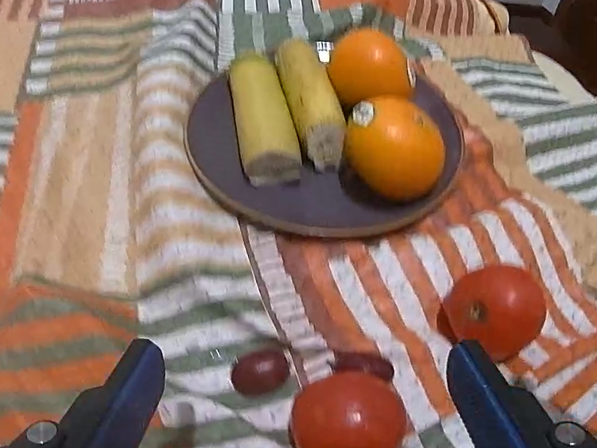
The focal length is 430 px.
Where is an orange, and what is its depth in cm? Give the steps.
Pixel: (394, 146)
Endpoints: (354, 107), (433, 186)
Apparent span = sqrt((433 - 354)^2 + (186 - 107)^2) = 112 px
Actual span: about 6.6 cm
Distance from the camera = focal length * actual span / apparent span = 430 * 6.6 / 112 = 25.3 cm
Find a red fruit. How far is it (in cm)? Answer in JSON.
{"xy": [347, 419], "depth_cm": 15.2}
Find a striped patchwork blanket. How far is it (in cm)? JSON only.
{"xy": [31, 222], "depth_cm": 22.5}
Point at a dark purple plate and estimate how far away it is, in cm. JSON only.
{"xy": [331, 203], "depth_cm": 26.0}
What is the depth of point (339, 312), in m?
0.220
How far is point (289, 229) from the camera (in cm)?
23.9
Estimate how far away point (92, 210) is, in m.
0.258
